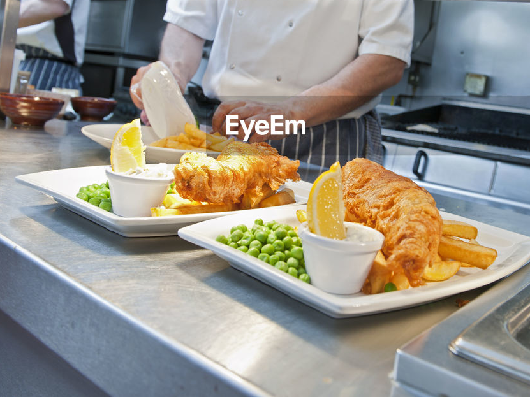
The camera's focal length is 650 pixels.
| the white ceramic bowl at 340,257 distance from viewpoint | 548 millimetres |
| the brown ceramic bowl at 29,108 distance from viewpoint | 1351 millimetres |
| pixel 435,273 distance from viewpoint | 599 millimetres |
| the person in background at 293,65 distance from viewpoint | 1390 millimetres |
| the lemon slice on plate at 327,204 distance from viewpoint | 583 millimetres |
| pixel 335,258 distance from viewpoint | 549 millimetres |
